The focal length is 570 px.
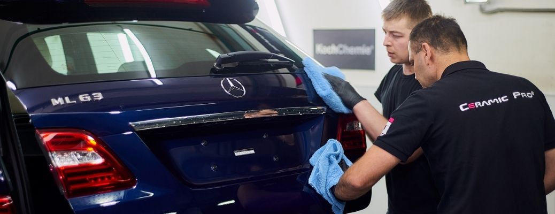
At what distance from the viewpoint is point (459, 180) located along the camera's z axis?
1.66 m

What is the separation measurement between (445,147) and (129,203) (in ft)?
2.97

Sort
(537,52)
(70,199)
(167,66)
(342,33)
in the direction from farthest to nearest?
(342,33)
(537,52)
(167,66)
(70,199)

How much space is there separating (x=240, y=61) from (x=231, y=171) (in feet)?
1.22

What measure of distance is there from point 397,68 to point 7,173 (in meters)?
1.62

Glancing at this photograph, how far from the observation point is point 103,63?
5.49 ft

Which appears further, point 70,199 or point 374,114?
point 374,114

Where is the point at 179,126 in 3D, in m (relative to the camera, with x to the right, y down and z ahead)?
(-0.28, 0.06, 1.61)

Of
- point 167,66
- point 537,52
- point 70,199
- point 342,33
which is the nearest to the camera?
point 70,199

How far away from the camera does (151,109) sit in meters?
1.57

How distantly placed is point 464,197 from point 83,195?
107 centimetres

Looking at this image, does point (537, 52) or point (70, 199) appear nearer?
point (70, 199)

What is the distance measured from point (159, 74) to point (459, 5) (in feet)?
9.24

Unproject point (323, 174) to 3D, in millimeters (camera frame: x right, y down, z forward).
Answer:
(146, 217, 1822)

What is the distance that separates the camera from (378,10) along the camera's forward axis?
4.58 m

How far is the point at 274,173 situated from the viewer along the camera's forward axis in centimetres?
181

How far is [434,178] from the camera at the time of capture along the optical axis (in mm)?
1765

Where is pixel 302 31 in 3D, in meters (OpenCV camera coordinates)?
(0.23, -0.67, 5.11)

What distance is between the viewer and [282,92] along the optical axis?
1845mm

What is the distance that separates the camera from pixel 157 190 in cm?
158

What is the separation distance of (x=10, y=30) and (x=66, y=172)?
50cm

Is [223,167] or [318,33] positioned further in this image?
[318,33]

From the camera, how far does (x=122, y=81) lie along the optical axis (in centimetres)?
163
